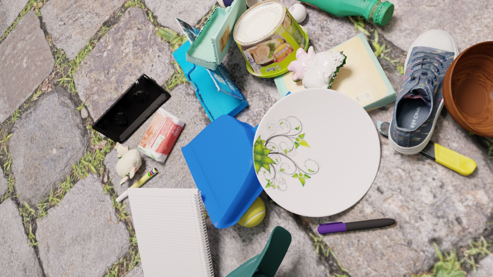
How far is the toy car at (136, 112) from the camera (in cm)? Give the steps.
Opposite edges: (157, 83), (105, 136)
Real span: about 18.8 cm
Apparent span = sqrt((157 - 105)^2 + (136 - 83)^2) = 74 px
Focal length: about 350 px
Distance from the camera = focal length * real span / apparent span = 350 * 18.8 / 74 = 88.9 cm
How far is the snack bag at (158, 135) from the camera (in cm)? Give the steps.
Opposite edges: (172, 114), (149, 157)
Real span: about 11.6 cm
Apparent span = sqrt((172 - 149)^2 + (157 - 114)^2) = 49 px
Distance from the camera = focal length * real span / apparent span = 350 * 11.6 / 49 = 82.9 cm
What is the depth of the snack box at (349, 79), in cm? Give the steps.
Opposite edges: (281, 97), (372, 49)
Real span: about 20.0 cm
Apparent span = sqrt((372 - 281)^2 + (97 - 49)^2) = 103 px
Distance from the camera = focal length * real span / apparent span = 350 * 20.0 / 103 = 68.0 cm
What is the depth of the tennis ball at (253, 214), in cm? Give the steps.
Opposite edges: (262, 199), (241, 225)
Real span: about 6.5 cm
Apparent span = sqrt((262 - 241)^2 + (225 - 199)^2) = 33 px
Distance from the camera = focal length * real span / apparent span = 350 * 6.5 / 33 = 68.9 cm
